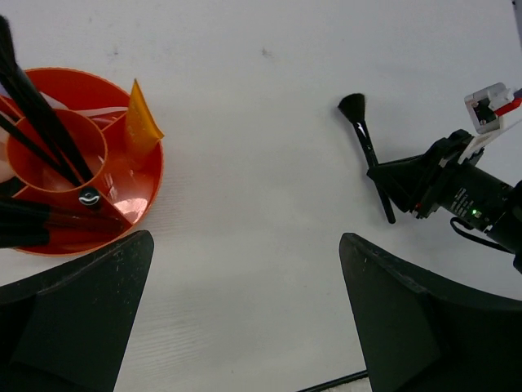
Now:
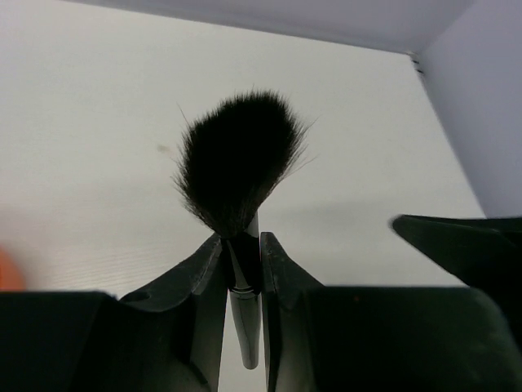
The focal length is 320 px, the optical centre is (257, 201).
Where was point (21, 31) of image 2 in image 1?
out of view
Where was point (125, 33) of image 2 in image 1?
out of view
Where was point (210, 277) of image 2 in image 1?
on the gripper
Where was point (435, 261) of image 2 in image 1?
moved
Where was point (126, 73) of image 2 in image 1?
out of view
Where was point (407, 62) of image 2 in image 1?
out of view
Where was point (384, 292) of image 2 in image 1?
on the gripper
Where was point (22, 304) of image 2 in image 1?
on the gripper
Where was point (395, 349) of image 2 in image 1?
on the gripper
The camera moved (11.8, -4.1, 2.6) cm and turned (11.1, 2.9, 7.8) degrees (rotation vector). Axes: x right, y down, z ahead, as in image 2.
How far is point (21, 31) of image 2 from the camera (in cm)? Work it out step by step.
In image 1: out of view, so can't triangulate
Depth ≈ 43.0 cm
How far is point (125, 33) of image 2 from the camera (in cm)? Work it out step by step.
In image 1: out of view, so can't triangulate
Depth ≈ 49.3 cm
